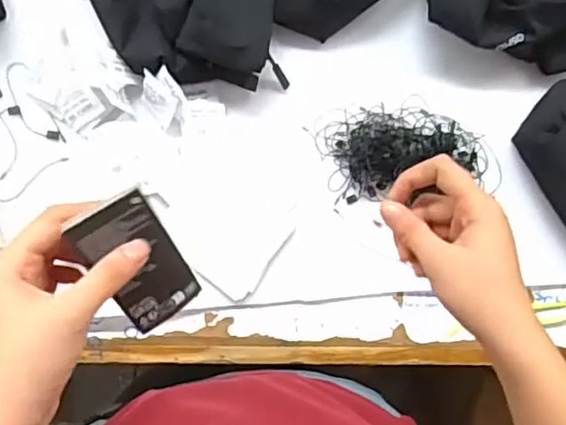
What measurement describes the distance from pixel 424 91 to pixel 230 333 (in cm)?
30.6

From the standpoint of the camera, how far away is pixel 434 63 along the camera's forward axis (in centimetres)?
60.5

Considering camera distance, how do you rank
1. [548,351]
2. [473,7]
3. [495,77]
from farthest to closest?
[495,77]
[473,7]
[548,351]

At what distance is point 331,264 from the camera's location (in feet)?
1.88

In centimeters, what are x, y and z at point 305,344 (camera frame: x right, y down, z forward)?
(2.3, 12.9, 56.0)

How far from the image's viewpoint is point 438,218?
39.3 centimetres

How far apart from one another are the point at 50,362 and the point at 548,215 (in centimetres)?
48.5

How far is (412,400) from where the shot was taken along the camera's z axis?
1205 mm

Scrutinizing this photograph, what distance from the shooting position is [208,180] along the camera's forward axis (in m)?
0.57

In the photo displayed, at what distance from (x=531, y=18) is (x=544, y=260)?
23.2cm

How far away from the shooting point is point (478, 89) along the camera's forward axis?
60.2 cm

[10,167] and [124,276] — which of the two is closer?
[124,276]

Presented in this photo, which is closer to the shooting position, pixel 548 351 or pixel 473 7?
pixel 548 351

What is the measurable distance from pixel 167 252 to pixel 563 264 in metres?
0.42

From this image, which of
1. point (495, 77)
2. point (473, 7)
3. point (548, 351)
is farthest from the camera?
point (495, 77)

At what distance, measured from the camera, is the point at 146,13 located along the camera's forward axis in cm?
57.5

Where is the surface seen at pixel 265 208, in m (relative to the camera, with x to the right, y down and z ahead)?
(-0.014, -0.001, 0.570)

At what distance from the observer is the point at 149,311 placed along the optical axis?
1.245ft

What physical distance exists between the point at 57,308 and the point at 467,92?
17.63 inches

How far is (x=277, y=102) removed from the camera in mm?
589

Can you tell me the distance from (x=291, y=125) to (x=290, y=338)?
0.20m

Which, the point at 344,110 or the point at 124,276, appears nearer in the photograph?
the point at 124,276

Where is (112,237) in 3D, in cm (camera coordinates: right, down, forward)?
(-9.5, 1.6, 35.0)
